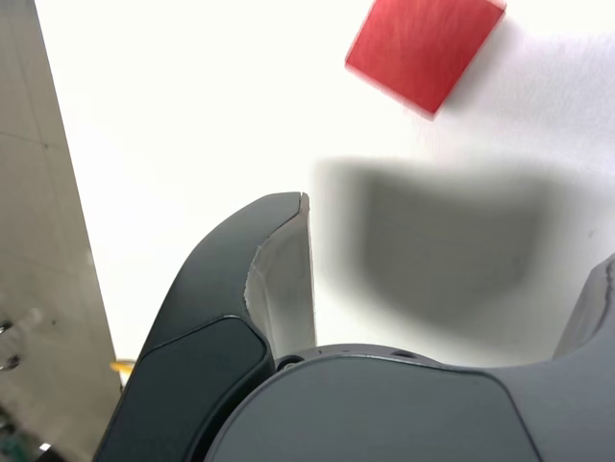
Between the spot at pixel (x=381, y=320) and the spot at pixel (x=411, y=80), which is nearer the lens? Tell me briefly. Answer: The spot at pixel (x=411, y=80), it seems.
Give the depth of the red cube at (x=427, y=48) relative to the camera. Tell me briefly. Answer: Roughly 13.1 centimetres.
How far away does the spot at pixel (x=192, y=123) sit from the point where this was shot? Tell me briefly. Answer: I'd estimate 22.4 centimetres.
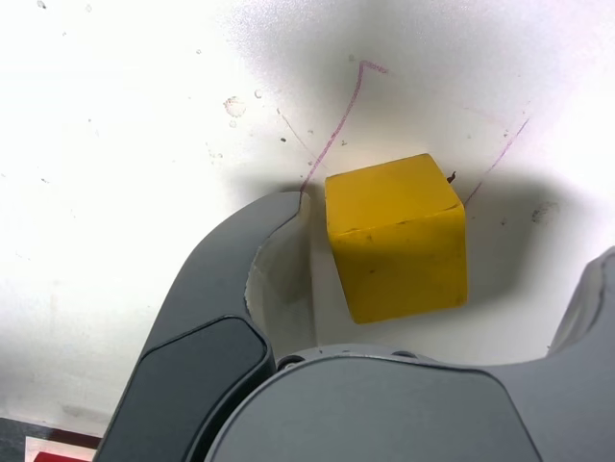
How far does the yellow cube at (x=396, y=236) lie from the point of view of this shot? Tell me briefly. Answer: Close to 11.3 centimetres.
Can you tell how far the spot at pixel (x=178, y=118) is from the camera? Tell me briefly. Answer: Its depth is about 13.3 centimetres.
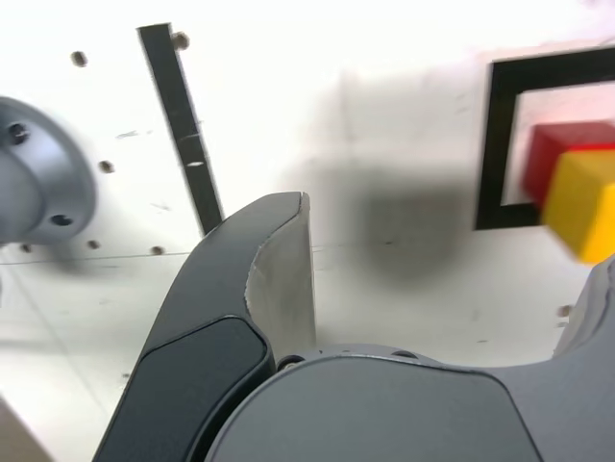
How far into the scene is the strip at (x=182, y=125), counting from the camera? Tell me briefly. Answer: Depth: 23.4 centimetres.
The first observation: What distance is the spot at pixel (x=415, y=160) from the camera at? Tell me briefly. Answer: About 18.6 centimetres.
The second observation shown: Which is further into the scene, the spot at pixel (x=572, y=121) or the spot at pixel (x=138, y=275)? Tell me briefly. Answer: I think the spot at pixel (x=138, y=275).
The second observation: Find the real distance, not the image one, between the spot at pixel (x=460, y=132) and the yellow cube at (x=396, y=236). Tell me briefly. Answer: Best guess: 5.2 centimetres.
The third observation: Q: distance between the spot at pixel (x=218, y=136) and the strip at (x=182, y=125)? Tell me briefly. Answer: Around 2.4 centimetres.
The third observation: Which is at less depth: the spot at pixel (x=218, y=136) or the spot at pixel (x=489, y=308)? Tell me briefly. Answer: The spot at pixel (x=218, y=136) sits closer.
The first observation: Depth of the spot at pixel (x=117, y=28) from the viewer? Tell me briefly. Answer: 21.5 centimetres, roughly.
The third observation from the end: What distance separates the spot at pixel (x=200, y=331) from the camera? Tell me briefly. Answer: The depth is 7.2 centimetres.
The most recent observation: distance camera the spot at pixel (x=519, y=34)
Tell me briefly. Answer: About 19.4 centimetres.
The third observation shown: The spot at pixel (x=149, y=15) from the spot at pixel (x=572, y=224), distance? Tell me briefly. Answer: It comes to 24.3 centimetres.
